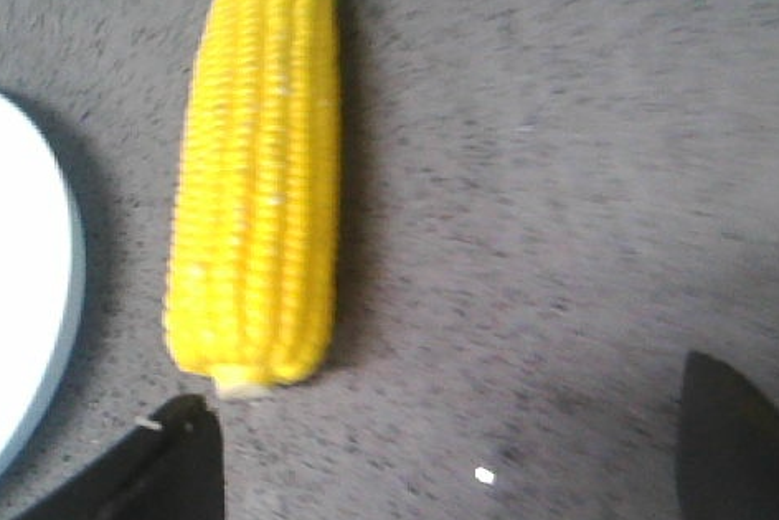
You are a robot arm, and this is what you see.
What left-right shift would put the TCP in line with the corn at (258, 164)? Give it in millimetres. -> 57 mm to the left
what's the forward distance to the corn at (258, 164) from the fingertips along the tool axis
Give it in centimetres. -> Approx. 13.3 cm
